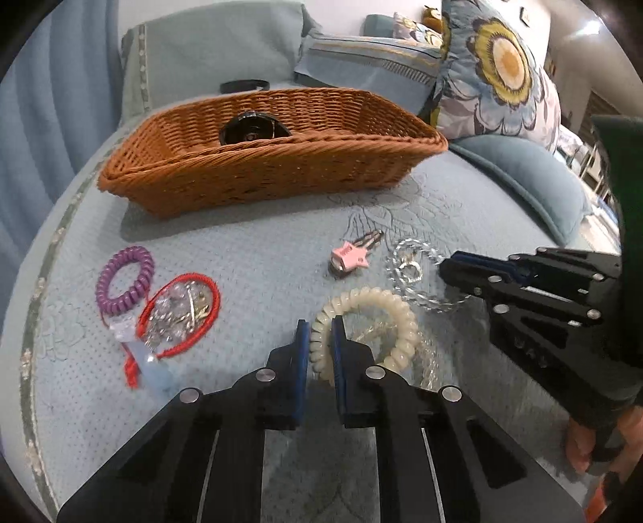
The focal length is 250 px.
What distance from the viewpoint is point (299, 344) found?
0.322 ft

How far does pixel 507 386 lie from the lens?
0.104 m

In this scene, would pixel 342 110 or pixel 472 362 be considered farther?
pixel 342 110

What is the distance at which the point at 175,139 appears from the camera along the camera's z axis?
0.784ft

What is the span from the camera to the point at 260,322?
0.421ft

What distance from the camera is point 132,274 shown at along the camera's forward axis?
14.0cm

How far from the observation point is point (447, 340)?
125 millimetres

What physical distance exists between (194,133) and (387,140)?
23.6cm

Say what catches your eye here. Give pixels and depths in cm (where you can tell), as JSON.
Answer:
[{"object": "plain teal cushion", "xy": [535, 181]}, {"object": "cream spiral coil bracelet", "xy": [396, 310]}, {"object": "purple spiral coil hair tie", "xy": [125, 280]}, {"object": "black wristwatch", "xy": [251, 128], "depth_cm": 18.5}]

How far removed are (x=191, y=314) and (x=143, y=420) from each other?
6.9 centimetres

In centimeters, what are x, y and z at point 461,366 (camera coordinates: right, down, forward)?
(7.9, 5.6, 11.4)

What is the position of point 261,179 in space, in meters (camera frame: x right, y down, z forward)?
(-0.043, -0.063, 0.169)

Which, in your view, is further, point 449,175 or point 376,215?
point 449,175

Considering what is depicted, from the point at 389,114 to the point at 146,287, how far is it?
28.3cm

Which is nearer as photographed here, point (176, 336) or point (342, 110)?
point (176, 336)

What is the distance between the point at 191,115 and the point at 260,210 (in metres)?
0.185

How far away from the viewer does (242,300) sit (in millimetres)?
136

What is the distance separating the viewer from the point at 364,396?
2.78 inches
